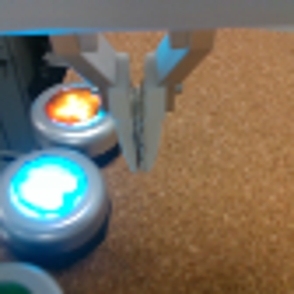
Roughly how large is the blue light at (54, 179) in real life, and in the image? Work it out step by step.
True size ≈ 4.1 cm
Edge pixels: (22, 211), (72, 162)
Size in the image = sqrt((72 - 22)^2 + (211 - 162)^2) = 70 px
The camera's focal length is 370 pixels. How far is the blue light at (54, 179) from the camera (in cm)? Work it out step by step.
Depth = focal length * true size / size in the image = 370 * 4.1 / 70 = 21.7 cm
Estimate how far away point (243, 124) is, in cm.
32.2
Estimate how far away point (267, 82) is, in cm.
36.4
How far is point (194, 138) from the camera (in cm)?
30.9
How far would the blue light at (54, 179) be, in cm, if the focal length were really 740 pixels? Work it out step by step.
Depth = focal length * true size / size in the image = 740 * 4.1 / 70 = 43.3 cm
